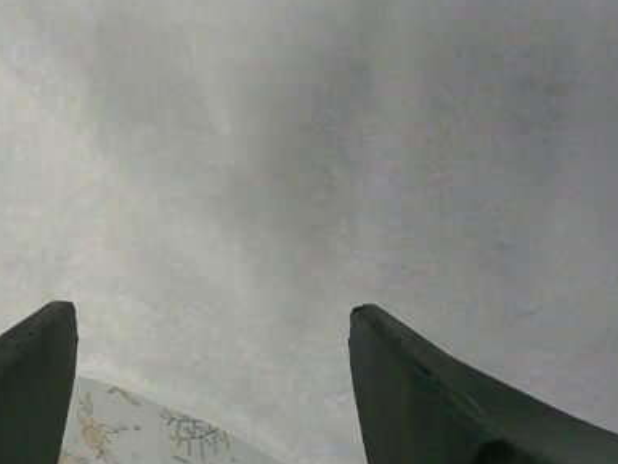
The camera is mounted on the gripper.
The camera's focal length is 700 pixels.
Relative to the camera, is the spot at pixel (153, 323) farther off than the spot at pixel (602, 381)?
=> Yep
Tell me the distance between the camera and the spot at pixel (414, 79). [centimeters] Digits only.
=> 20.5
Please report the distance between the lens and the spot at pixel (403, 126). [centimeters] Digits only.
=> 20.9
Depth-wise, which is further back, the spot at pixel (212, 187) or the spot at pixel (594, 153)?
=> spot at pixel (212, 187)
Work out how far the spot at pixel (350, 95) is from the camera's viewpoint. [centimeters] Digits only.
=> 21.4
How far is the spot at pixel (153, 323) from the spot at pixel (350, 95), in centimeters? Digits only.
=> 10.2
